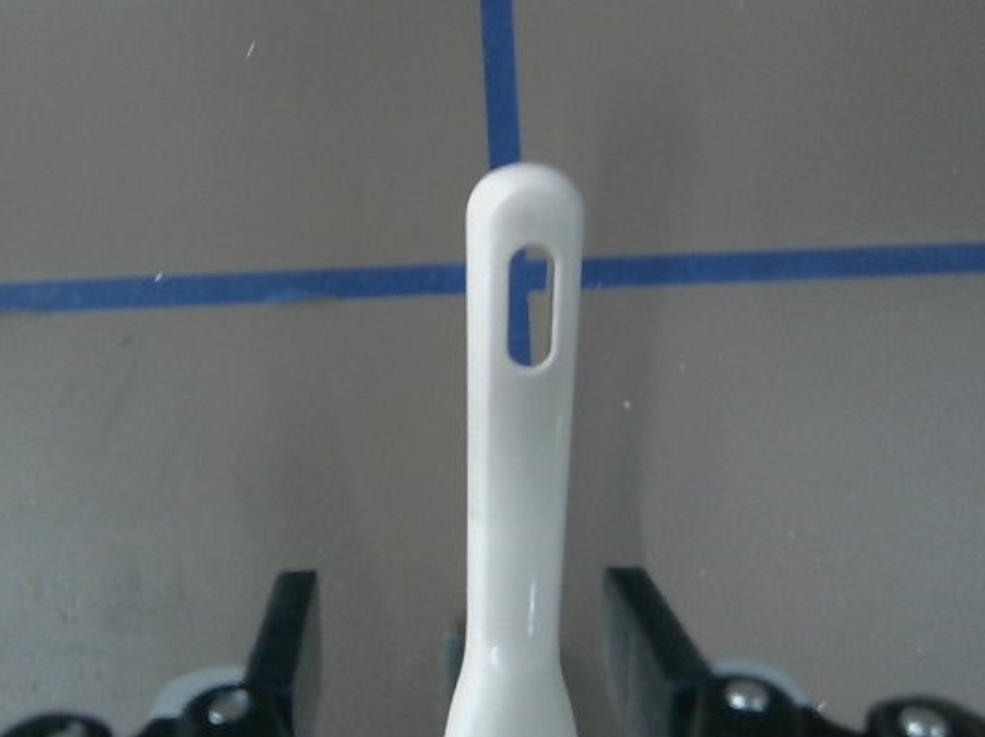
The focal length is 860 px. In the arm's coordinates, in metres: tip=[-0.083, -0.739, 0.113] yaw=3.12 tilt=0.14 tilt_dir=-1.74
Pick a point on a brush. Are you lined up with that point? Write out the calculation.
Brush: at (523, 453)
Going straight down, the gripper lands at: (432, 507)
Offset right in the picture ≈ 0.020 m
Offset up in the picture ≈ 0.024 m
Picture right, in the arm's axes = (cos(yaw), sin(yaw)) = (cos(3.12), sin(3.12)) = (-1.000, 0.022)
Picture up, in the arm's axes = (-sin(yaw), cos(yaw)) = (-0.022, -1.000)
Move = offset right × picture right + offset up × picture up = 0.020 × (-1.000, 0.022) + 0.024 × (-0.022, -1.000) = (-0.021, -0.024) m
New position = tip + move = (-0.083, -0.739) + (-0.021, -0.024) = (-0.104, -0.763) m
Distance to move = √((-0.021)² + (-0.024)²) = 0.032 m
Lined up (within 0.02 m)? 0.032 ≥ 0.02, so no
